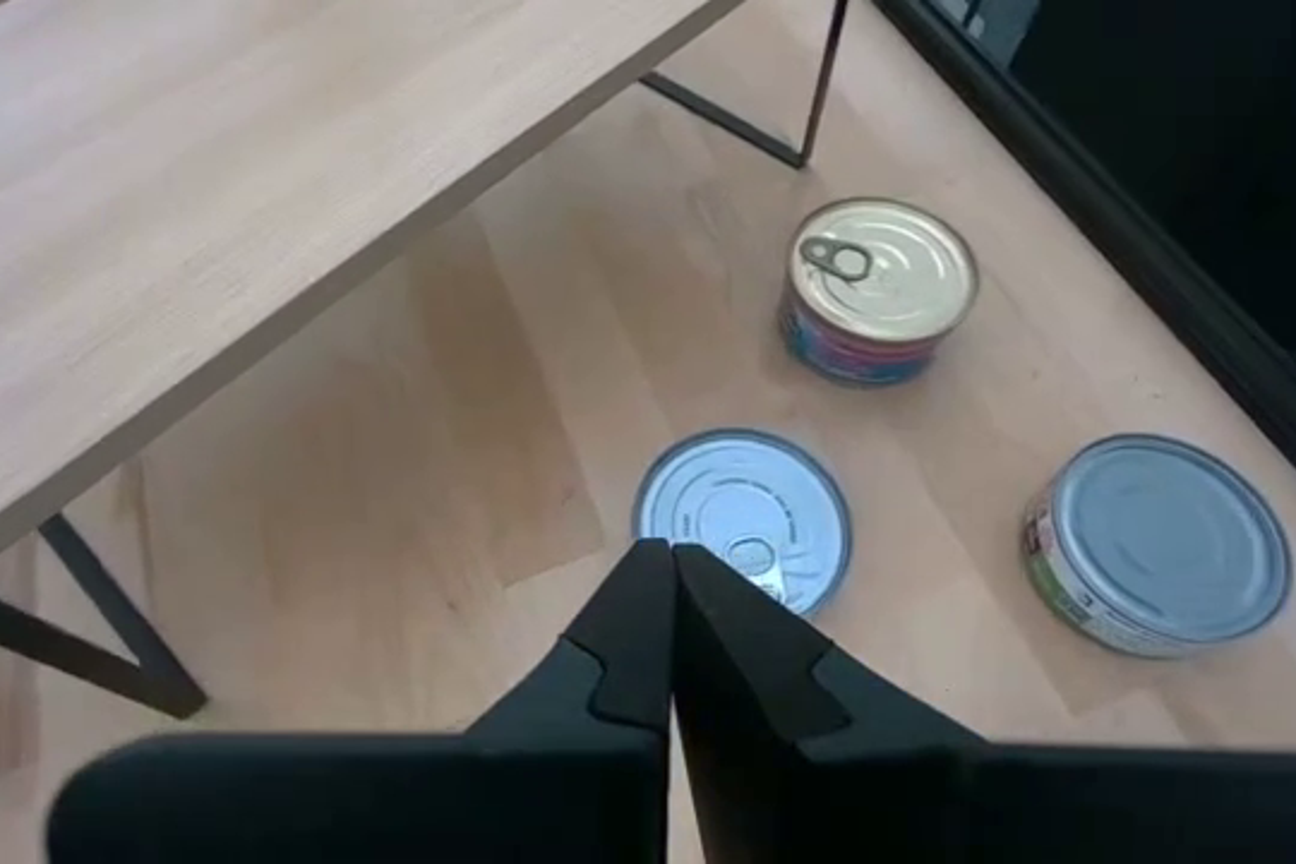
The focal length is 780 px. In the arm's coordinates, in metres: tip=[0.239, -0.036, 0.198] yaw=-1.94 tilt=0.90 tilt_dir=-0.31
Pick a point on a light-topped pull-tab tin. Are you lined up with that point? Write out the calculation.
Light-topped pull-tab tin: pixel (742, 522)
Where the gripper would land, going straight down: (673, 774)
Error right in the picture ≈ 0.029 m
Error up in the picture ≈ 0.088 m
Picture right, in the arm's axes = (cos(yaw), sin(yaw)) = (cos(-1.94), sin(-1.94)) = (-0.361, -0.933)
Picture up, in the arm's axes = (-sin(yaw), cos(yaw)) = (0.933, -0.361)
Move = error right * picture right + error up * picture up = 0.029 * (-0.361, -0.933) + 0.088 * (0.933, -0.361) = (0.072, -0.059) m
Goal = tip + move = (0.239, -0.036) + (0.072, -0.059) = (0.311, -0.095) m
Length of the move = sqrt(0.072^2 + (-0.059)^2) = 0.093 m
Lined up (within 0.02 m)? 0.093 >= 0.02, so no
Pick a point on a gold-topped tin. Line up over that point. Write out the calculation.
Gold-topped tin: pixel (882, 289)
Where the gripper would land, going straight down: (673, 774)
Error right in the picture ≈ 0.099 m
Error up in the picture ≈ 0.194 m
Picture right, in the arm's axes = (cos(yaw), sin(yaw)) = (cos(-1.94), sin(-1.94)) = (-0.361, -0.933)
Picture up, in the arm's axes = (-sin(yaw), cos(yaw)) = (0.933, -0.361)
Move = error right * picture right + error up * picture up = 0.099 * (-0.361, -0.933) + 0.194 * (0.933, -0.361) = (0.145, -0.162) m
Goal = tip + move = (0.239, -0.036) + (0.145, -0.162) = (0.384, -0.198) m
Length of the move = sqrt(0.145^2 + (-0.162)^2) = 0.217 m
Lined up already (within 0.02 m)? 0.217 >= 0.02, so no
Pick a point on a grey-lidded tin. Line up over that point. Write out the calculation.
Grey-lidded tin: pixel (1158, 546)
Where the gripper would land, going straight down: (673, 774)
Error right in the picture ≈ 0.183 m
Error up in the picture ≈ 0.075 m
Picture right, in the arm's axes = (cos(yaw), sin(yaw)) = (cos(-1.94), sin(-1.94)) = (-0.361, -0.933)
Picture up, in the arm's axes = (-sin(yaw), cos(yaw)) = (0.933, -0.361)
Move = error right * picture right + error up * picture up = 0.183 * (-0.361, -0.933) + 0.075 * (0.933, -0.361) = (0.004, -0.198) m
Goal = tip + move = (0.239, -0.036) + (0.004, -0.198) = (0.243, -0.234) m
Length of the move = sqrt(0.004^2 + (-0.198)^2) = 0.198 m
Lined up already (within 0.02 m)? 0.198 >= 0.02, so no
